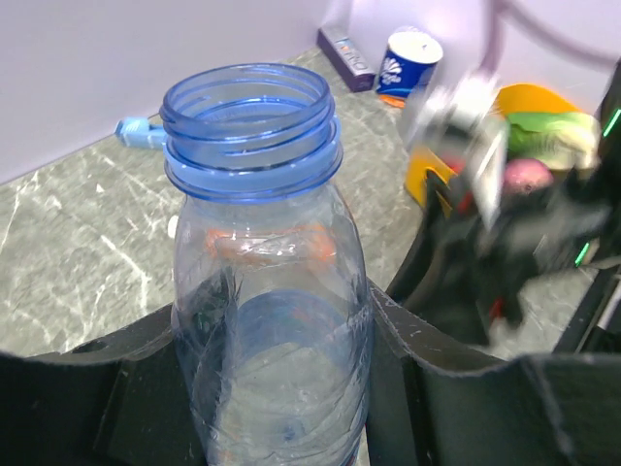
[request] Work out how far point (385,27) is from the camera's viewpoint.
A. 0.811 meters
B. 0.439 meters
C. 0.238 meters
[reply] A
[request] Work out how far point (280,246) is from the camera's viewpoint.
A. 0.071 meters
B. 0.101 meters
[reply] A
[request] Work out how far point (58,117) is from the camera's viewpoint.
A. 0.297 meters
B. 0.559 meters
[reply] B
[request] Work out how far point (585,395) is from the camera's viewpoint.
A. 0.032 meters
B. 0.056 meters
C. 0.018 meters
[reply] A
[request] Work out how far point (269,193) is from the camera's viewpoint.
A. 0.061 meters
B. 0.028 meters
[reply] A
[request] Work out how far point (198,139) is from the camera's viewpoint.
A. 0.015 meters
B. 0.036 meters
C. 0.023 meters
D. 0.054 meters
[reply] D
